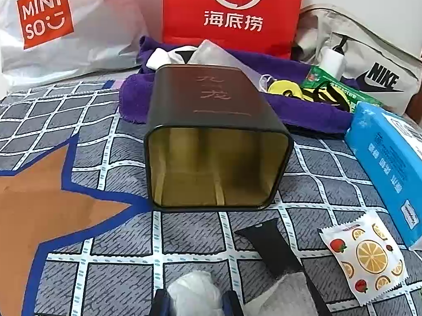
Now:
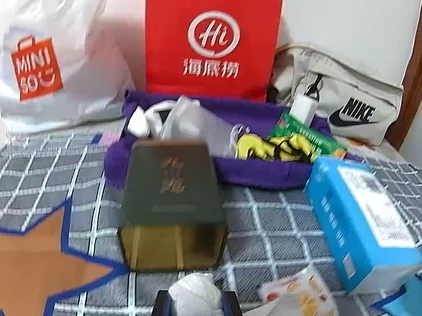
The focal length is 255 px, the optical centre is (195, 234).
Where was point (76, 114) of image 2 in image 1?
[86, 60]
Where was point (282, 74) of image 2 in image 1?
[306, 34]
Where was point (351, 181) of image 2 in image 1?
[398, 128]
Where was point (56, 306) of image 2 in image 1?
[50, 256]
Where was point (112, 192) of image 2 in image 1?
[128, 127]
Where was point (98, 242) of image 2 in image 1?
[111, 175]
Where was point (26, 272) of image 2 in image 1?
[14, 216]
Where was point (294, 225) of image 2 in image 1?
[342, 171]
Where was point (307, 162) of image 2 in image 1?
[347, 110]
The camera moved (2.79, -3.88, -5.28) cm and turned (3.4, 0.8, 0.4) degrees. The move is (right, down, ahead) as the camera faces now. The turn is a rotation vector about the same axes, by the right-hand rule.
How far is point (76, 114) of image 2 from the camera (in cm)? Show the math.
In image 1: (86, 60)
Lens distortion: too large to triangulate
Depth by eye ≈ 34.5 cm
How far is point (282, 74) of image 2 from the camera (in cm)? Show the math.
In image 1: (306, 34)
Lens distortion: too large to triangulate
Depth by eye ≈ 41.2 cm
